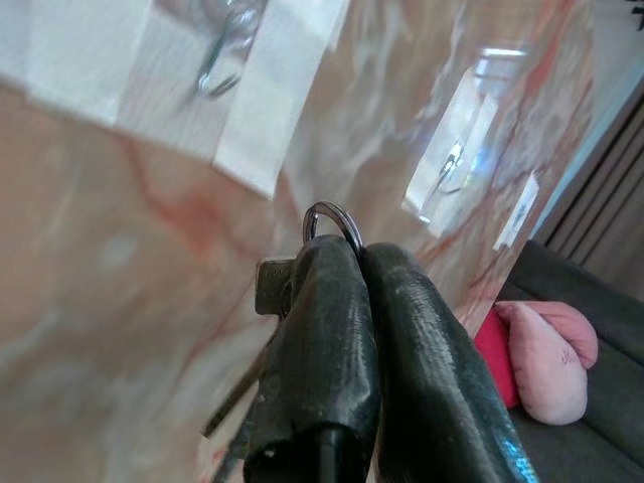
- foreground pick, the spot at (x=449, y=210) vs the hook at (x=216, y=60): hook at (x=216, y=60)
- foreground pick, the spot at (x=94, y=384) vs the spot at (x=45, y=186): spot at (x=45, y=186)
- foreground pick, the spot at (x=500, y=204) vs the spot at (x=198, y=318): spot at (x=198, y=318)
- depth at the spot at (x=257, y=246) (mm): 183
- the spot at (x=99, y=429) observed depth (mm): 159
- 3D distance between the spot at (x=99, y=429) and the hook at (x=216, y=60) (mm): 146
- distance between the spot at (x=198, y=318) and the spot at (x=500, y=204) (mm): 391
